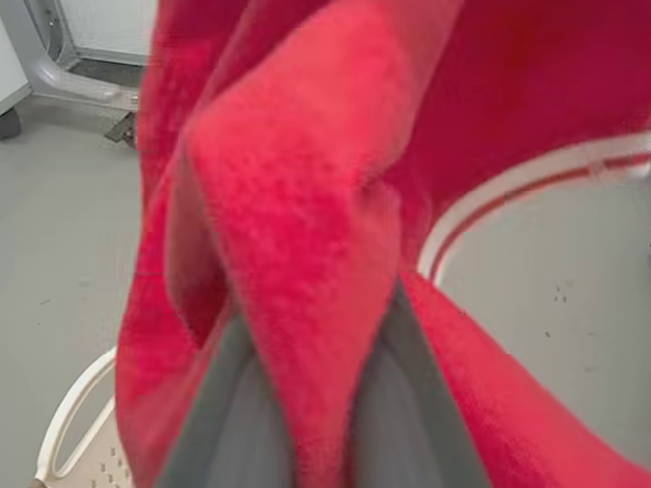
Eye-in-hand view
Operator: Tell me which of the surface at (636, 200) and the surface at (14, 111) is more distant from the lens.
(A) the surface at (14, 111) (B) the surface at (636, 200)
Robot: A
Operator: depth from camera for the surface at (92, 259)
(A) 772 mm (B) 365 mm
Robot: A
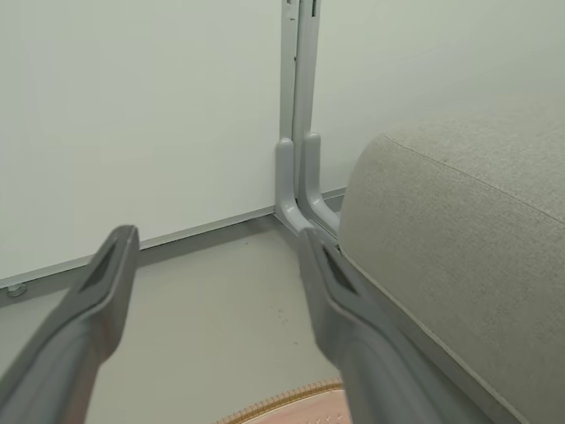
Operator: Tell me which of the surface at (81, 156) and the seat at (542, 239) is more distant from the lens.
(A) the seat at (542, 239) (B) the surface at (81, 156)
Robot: B
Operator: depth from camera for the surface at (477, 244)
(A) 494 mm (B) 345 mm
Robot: A
